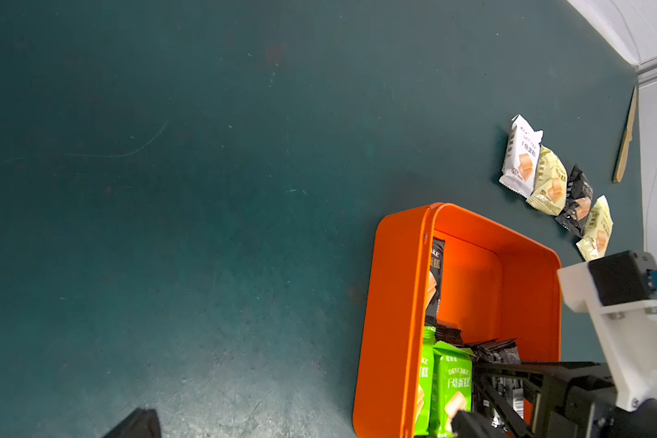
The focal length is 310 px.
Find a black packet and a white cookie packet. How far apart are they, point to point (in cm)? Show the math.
Black packet: at (572, 217), depth ~ 41.1 cm
White cookie packet: at (522, 150), depth ~ 35.9 cm
Gap in the image plane ~ 12.2 cm
Depth gap = 41.1 - 35.9 = 5.2 cm
Total distance = sqrt(gap in the image plane**2 + depth gap**2) = sqrt(12.2**2 + 5.2**2) = 13.3 cm
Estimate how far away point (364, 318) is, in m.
0.254
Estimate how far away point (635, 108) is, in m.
0.579
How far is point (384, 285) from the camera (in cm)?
24.1
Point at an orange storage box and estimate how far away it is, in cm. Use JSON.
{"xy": [501, 294], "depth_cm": 32.9}
